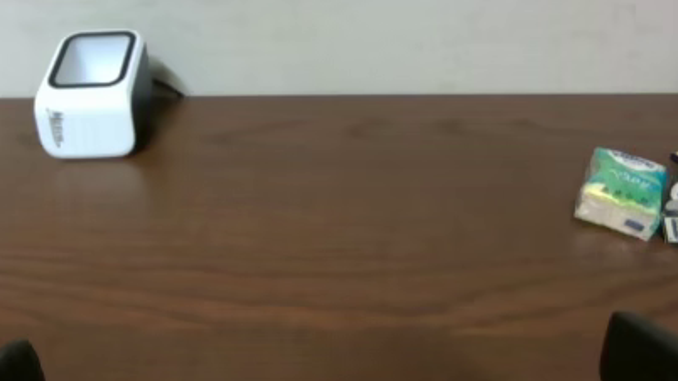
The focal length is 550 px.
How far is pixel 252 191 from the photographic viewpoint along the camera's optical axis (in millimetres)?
450

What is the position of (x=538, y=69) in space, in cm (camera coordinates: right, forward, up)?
(21.6, 60.4, 13.1)

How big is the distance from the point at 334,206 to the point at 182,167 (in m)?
0.149

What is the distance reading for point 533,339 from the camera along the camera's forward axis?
1.044 feet

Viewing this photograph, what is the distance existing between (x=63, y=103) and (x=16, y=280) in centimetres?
17.6

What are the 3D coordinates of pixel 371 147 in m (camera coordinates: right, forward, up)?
(0.030, 0.512, 0.040)

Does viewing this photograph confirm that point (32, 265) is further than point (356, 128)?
No

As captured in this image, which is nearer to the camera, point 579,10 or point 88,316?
point 88,316

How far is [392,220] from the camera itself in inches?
16.35

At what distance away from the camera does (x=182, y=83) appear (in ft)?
2.012

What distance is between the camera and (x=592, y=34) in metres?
0.584

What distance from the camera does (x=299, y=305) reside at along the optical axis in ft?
1.111

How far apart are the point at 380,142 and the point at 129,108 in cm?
23.2

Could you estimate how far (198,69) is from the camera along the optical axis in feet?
1.983

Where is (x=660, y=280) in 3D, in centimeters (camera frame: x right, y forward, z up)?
(20.4, 36.0, -5.7)

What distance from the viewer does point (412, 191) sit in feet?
1.476

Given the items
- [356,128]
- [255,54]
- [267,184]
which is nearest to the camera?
[267,184]

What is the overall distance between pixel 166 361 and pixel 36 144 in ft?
1.086

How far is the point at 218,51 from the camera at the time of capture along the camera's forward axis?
1.947 ft

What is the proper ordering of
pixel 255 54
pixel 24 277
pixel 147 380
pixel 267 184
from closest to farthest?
pixel 147 380 → pixel 24 277 → pixel 267 184 → pixel 255 54

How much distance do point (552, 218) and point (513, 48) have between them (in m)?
0.246

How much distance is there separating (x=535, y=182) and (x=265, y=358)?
273 mm

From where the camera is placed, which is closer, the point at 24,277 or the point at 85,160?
the point at 24,277
